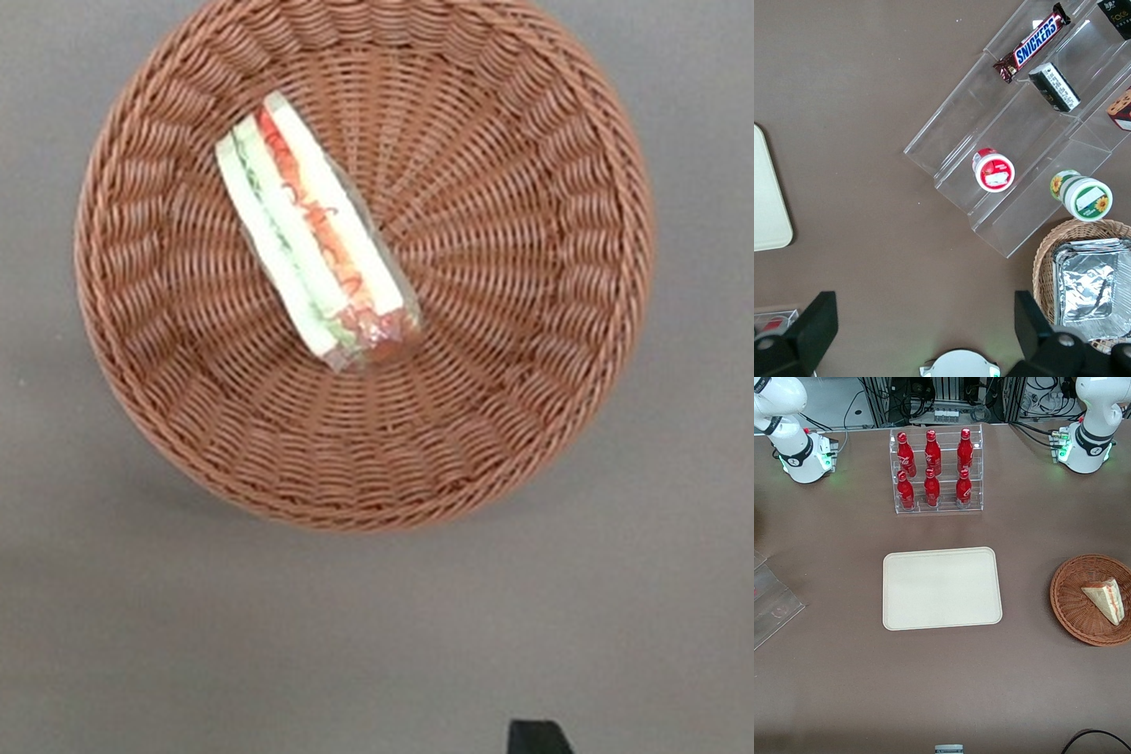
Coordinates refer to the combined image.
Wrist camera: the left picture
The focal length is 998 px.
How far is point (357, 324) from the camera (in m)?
0.440
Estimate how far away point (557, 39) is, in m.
0.472
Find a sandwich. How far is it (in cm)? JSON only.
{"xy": [316, 231], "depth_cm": 46.2}
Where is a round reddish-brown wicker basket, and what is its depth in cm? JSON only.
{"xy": [496, 406], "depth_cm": 55.9}
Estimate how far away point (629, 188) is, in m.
0.492
